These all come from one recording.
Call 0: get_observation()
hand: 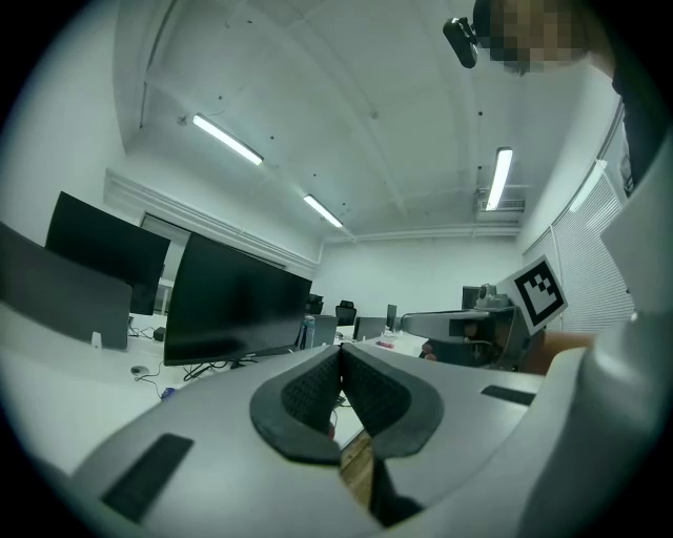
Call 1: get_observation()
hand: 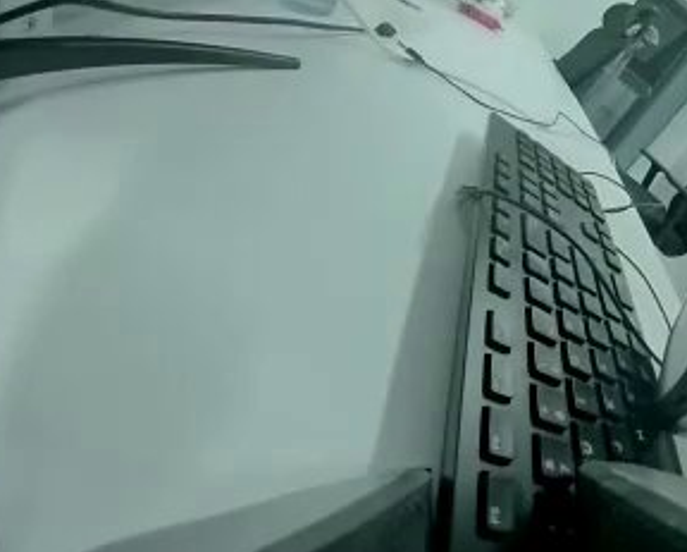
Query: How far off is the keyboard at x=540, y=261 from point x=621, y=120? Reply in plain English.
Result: Straight line: 12.2 ft.
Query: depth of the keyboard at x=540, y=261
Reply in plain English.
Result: Its depth is about 0.5 ft.
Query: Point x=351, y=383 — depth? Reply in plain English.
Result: Roughly 0.4 ft.
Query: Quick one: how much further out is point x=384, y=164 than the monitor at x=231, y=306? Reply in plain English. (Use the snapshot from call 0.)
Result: Looks like 6.2 ft.
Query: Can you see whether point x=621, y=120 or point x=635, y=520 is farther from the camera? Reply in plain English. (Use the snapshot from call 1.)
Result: I'd go with point x=621, y=120.
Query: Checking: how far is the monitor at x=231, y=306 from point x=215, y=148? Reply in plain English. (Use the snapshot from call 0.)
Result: The distance is about 11.7 ft.
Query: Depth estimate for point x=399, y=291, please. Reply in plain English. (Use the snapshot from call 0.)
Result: The camera is 11.3 ft from point x=399, y=291.
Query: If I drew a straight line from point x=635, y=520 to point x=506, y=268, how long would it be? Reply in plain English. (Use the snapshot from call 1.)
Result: My estimate is 0.4 ft.
